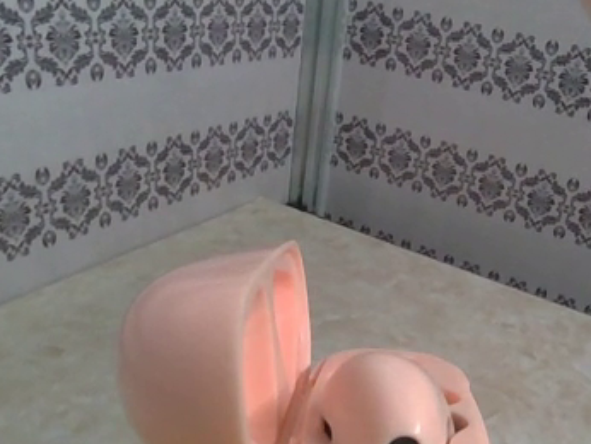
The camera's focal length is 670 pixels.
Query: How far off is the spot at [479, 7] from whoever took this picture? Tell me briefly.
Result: Looks like 71.2 cm.
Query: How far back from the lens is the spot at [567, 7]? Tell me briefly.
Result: 65.9 cm.
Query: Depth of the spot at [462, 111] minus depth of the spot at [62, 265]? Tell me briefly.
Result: It's 13.6 cm deeper.
